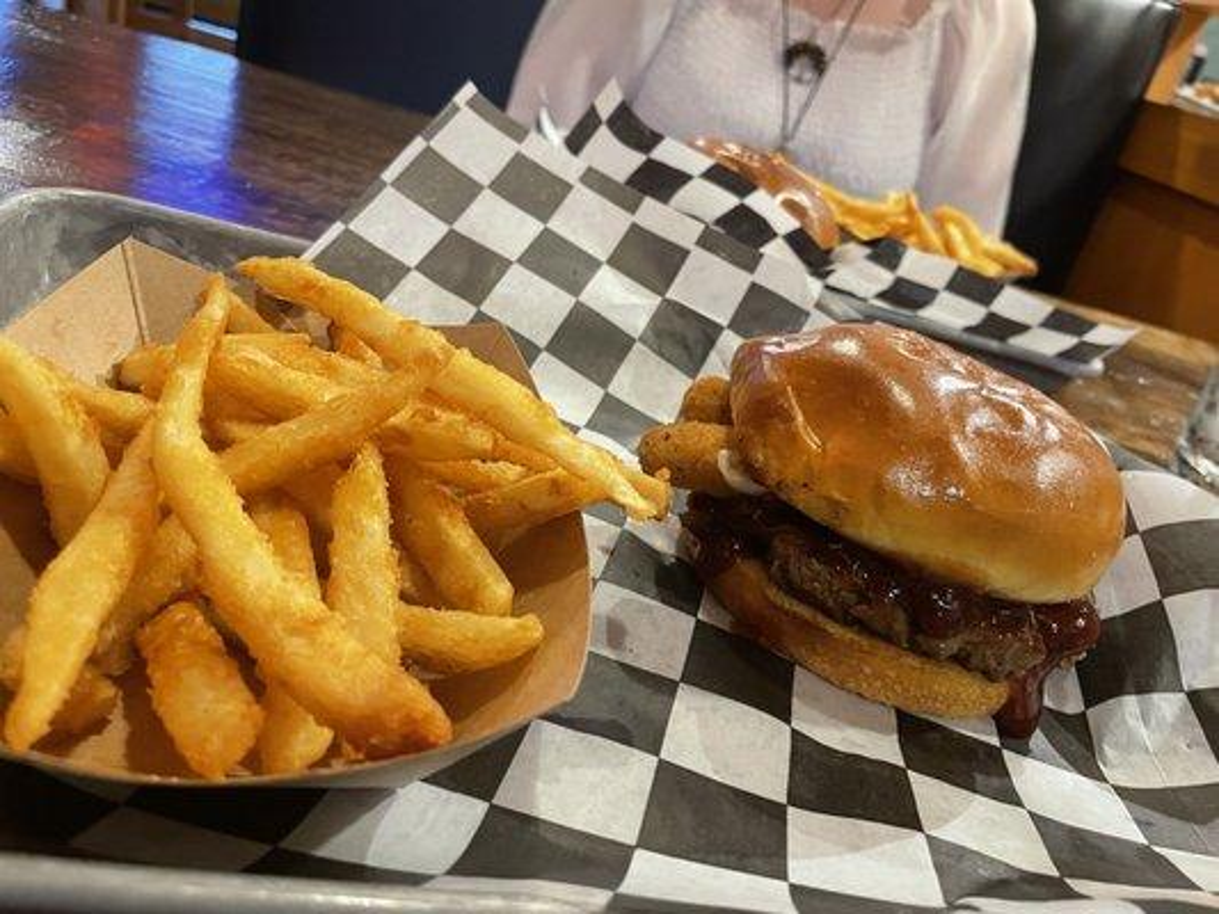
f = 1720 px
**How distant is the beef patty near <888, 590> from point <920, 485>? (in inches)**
1

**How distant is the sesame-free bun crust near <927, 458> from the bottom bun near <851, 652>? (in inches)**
2

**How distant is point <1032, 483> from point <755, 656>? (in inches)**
3

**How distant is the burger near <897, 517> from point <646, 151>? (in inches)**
9

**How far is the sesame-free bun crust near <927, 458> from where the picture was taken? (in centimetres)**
43

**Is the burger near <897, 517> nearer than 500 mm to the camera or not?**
Yes

